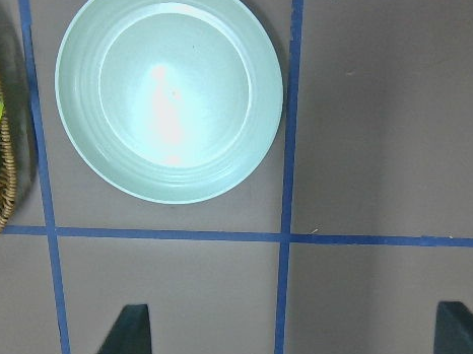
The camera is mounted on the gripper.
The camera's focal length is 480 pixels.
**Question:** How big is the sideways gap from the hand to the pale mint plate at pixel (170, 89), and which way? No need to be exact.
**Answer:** 0.10 m left.

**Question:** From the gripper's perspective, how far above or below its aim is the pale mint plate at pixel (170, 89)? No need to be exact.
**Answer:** Estimate: 0.08 m up.

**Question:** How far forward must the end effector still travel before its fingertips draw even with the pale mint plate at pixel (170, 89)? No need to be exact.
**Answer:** Approx. 0.29 m.

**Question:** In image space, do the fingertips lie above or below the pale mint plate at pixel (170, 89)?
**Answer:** The fingertips appear below the pale mint plate at pixel (170, 89) in the picture.

